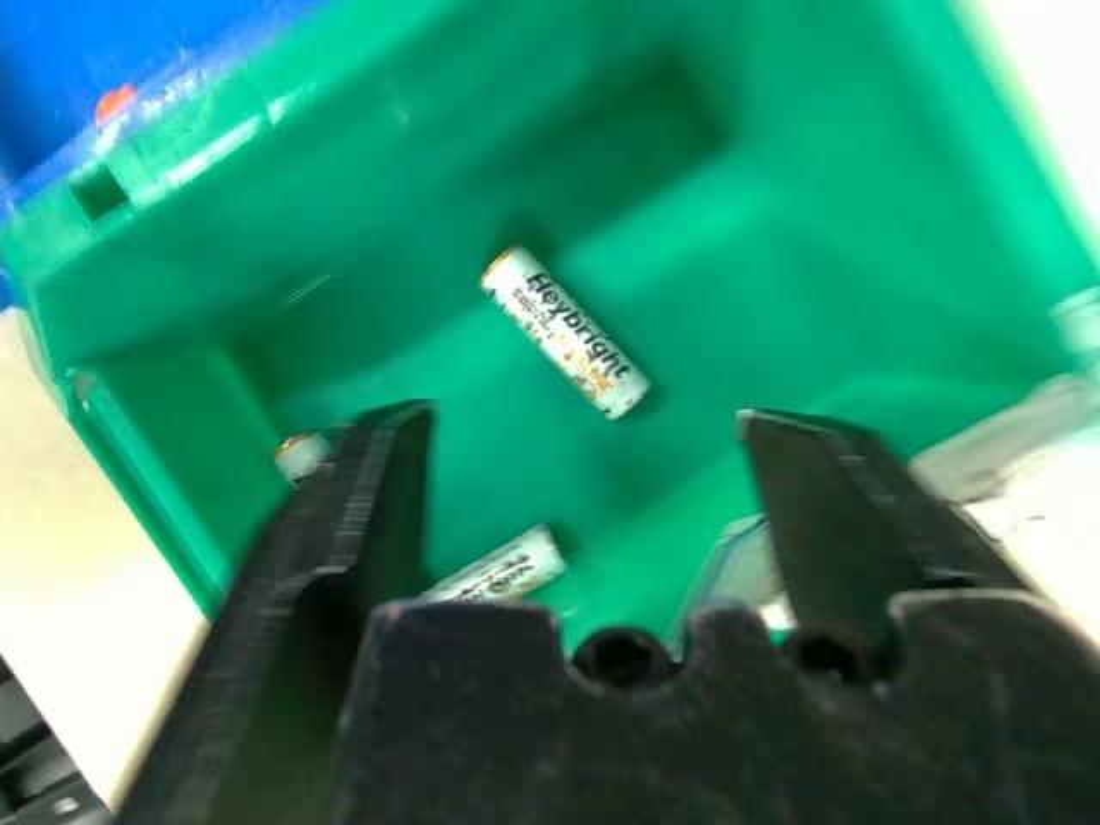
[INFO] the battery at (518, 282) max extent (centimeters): 5.1
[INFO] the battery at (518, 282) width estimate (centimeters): 1.5
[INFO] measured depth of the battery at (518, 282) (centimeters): 17.2
